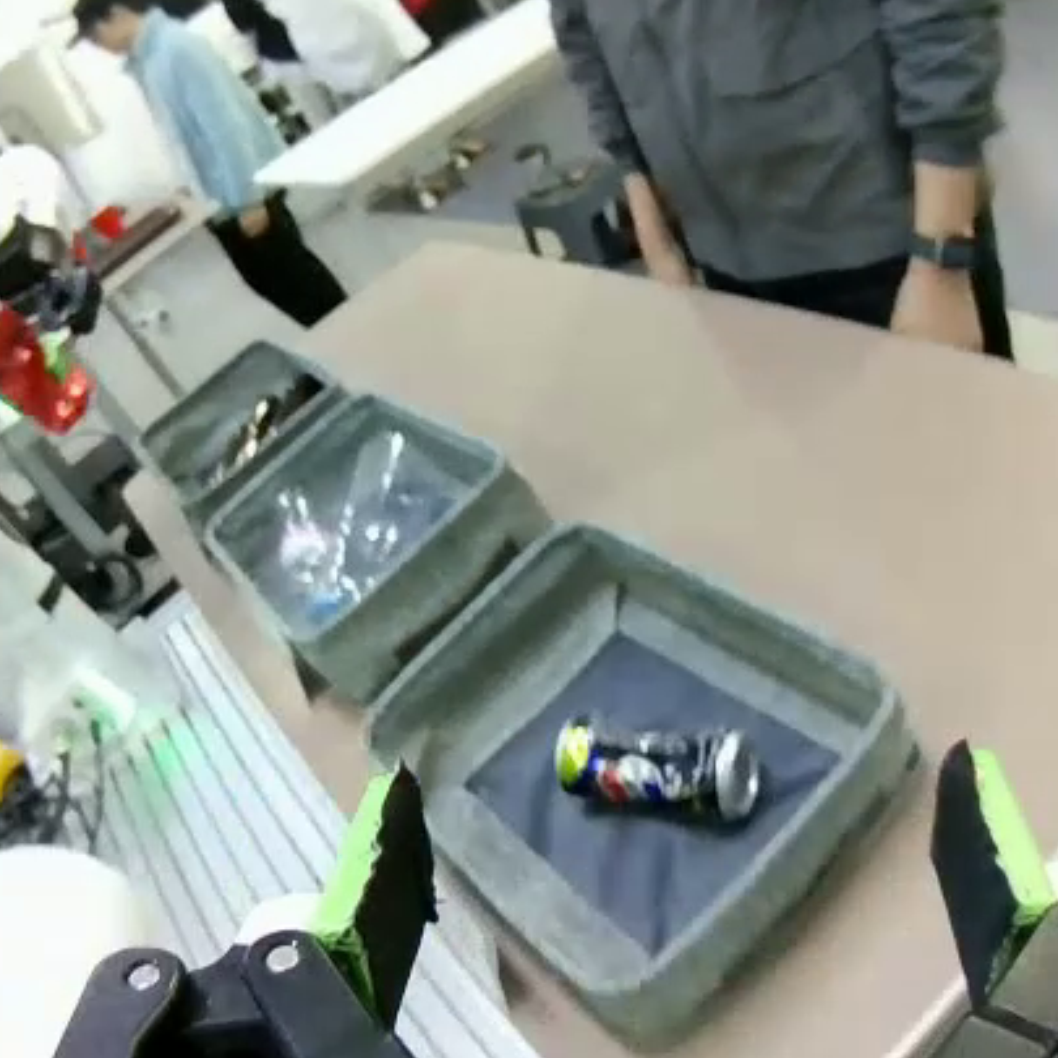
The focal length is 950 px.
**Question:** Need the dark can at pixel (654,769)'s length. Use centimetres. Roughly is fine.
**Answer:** 12 centimeters

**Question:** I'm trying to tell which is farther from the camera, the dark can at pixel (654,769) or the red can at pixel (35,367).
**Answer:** the red can

